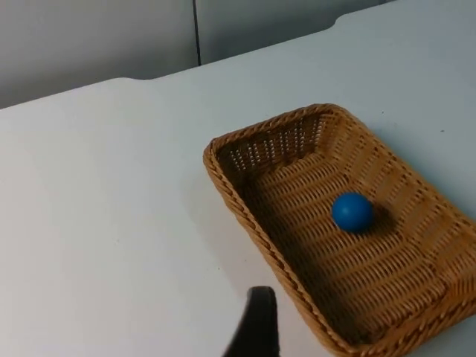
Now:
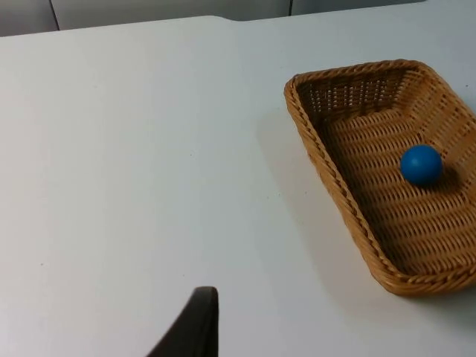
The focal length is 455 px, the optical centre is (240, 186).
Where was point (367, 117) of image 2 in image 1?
[292, 165]
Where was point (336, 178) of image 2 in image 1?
[270, 250]
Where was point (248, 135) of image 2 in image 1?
[176, 207]
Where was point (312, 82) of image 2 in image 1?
[230, 144]
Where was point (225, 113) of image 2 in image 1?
[148, 186]
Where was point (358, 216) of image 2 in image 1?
[299, 289]
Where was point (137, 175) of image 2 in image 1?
[62, 278]
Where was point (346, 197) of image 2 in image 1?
[284, 270]
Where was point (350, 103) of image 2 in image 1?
[273, 155]
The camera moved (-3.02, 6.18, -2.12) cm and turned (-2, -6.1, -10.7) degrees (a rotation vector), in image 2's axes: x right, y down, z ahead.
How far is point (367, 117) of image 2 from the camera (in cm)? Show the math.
Match in image 1: (292, 165)
Lens distortion: small
Corrected for the turn = (292, 165) rotated by (2, 6.1, 10.7) degrees = (346, 163)
Disparity in y = 163 - 117 = 46 px
Pixels from centre = 163 - 186 = -23 px
Depth = (focal length × move down - pixels from centre × move ahead) / disparity = (455 × 6.18 - (-23) × (-2.12)) / 46 = (2811.9 - 48.76) / 46 = 2763.14 / 46 = 60.1 cm
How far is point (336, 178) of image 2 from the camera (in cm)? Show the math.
Match in image 1: (270, 250)
Lens distortion: small
Corrected for the turn = (270, 250) rotated by (2, 6.1, 10.7) degrees = (308, 244)
Disparity in y = 244 - 178 = 66 px
Pixels from centre = 244 - 186 = 58 px
Depth = (focal length × move down - pixels from centre × move ahead) / disparity = (455 × 6.18 - 58 × (-2.12)) / 66 = (2811.9 - (-122.96)) / 66 = 2934.86 / 66 = 44.5 cm
